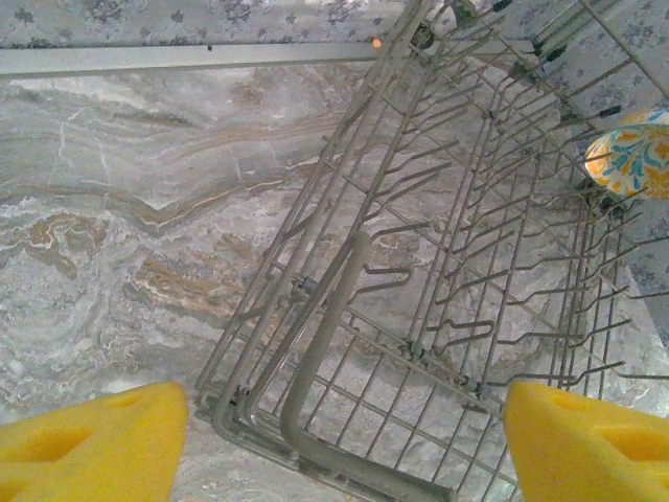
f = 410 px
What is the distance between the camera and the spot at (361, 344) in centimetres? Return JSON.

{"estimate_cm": 38.7}

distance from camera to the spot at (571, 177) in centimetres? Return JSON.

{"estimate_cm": 59.8}

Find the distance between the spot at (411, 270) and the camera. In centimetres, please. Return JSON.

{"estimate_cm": 42.7}

